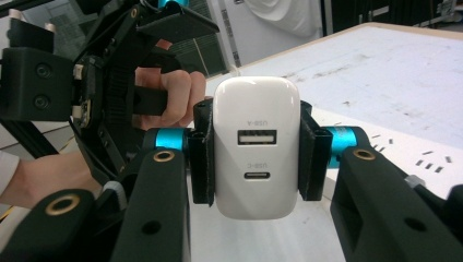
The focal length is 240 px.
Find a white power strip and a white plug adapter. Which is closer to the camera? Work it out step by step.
White power strip: at (428, 159), depth ≈ 18.7 cm
White plug adapter: at (256, 109), depth ≈ 9.3 cm
Comparison: 9.3 < 18.7
Closer to the camera: white plug adapter
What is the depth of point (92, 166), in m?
0.152
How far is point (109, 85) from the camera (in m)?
0.155
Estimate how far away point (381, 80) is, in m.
0.364
